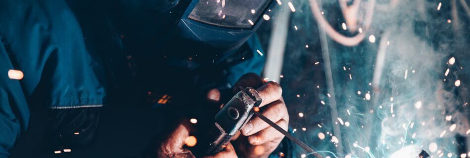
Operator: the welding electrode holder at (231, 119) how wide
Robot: About 0.040 m
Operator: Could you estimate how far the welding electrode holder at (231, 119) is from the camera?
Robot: About 0.471 m
